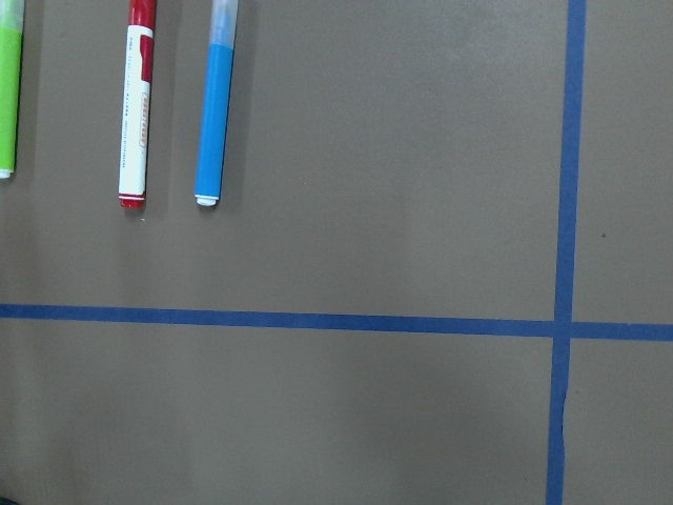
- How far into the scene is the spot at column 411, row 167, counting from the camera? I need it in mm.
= 298
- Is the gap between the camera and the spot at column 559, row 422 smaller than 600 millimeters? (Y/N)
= Y
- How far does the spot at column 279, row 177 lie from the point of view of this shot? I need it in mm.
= 309
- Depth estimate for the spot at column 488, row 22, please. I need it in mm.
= 287
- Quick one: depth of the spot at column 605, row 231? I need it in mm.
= 286
